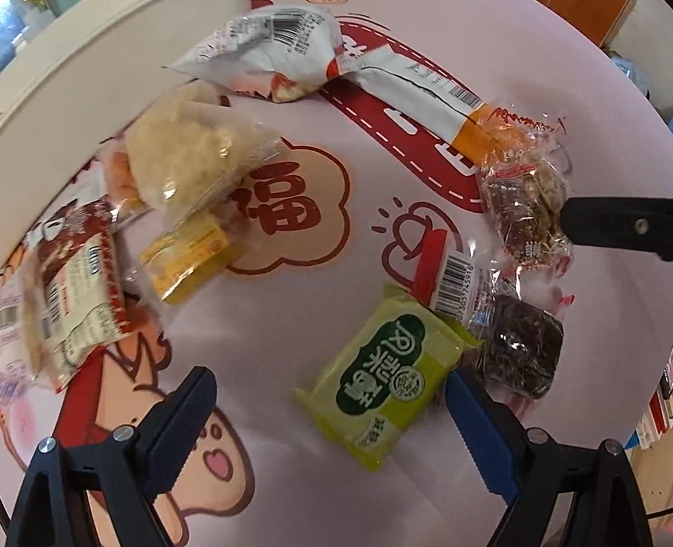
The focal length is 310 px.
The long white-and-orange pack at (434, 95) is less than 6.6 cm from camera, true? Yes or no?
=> no
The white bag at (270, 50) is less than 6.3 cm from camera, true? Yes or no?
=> no
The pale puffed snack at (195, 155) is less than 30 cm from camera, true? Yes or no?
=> yes
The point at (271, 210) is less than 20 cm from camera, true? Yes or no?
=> yes
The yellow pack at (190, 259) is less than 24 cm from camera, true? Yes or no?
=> yes
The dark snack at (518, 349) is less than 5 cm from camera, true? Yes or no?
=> no
